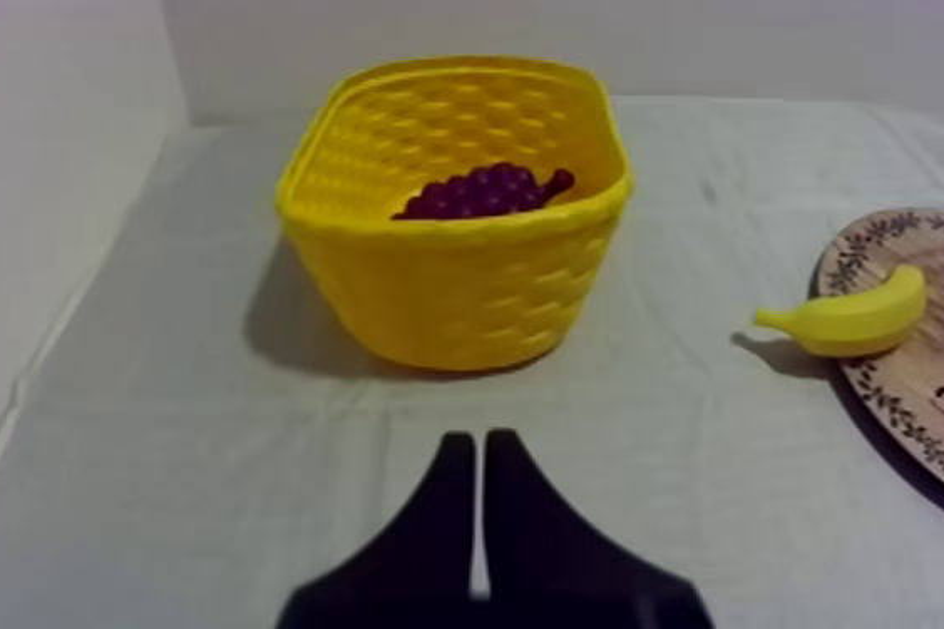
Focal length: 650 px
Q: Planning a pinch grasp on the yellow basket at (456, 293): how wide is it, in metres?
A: 0.171 metres
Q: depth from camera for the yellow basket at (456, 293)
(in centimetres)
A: 32.7 centimetres
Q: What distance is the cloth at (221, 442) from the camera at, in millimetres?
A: 356 millimetres
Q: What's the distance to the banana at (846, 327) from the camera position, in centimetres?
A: 33.3 centimetres
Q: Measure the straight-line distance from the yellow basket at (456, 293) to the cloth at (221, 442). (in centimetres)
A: 16.4 centimetres
